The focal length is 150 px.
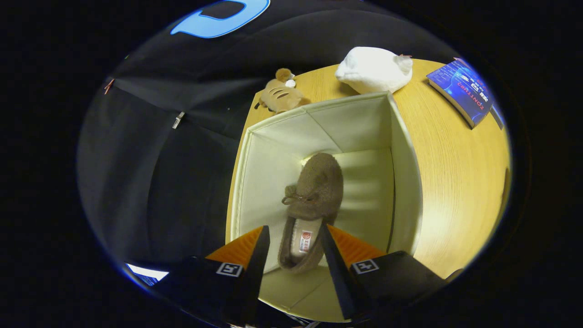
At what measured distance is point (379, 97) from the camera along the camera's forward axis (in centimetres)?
11.4

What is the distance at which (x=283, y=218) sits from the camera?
0.24m

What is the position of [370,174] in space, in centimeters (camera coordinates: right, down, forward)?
(13.2, 1.0, 23.9)

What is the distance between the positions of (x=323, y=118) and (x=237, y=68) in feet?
1.96

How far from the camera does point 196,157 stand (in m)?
0.72

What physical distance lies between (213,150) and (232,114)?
10.76 inches

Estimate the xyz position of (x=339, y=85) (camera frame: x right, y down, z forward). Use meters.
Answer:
(0.123, -0.270, 0.343)

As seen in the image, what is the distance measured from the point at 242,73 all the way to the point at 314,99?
1.358 feet

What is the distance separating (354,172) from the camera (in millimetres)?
258

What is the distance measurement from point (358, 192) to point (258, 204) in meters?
0.17

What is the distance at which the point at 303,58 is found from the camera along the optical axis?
16.22 inches

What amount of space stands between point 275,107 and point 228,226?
19.39 inches

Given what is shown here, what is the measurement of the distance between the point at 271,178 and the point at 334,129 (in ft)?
0.42

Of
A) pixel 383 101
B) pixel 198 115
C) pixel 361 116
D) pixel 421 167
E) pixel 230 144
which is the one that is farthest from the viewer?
pixel 230 144

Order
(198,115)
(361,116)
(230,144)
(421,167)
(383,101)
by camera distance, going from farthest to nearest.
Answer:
(230,144)
(198,115)
(421,167)
(361,116)
(383,101)

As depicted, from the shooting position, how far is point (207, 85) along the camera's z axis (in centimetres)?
55.0

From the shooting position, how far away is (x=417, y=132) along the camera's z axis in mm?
209

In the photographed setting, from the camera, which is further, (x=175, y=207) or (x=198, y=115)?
(x=198, y=115)

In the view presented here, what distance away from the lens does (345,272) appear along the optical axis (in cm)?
6.4

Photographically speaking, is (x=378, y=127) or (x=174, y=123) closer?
(x=378, y=127)

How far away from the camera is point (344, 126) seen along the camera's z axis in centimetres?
18.4

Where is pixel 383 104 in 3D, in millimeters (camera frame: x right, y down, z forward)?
(90, -78, 120)

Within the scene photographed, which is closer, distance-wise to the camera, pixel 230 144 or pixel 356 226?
pixel 356 226
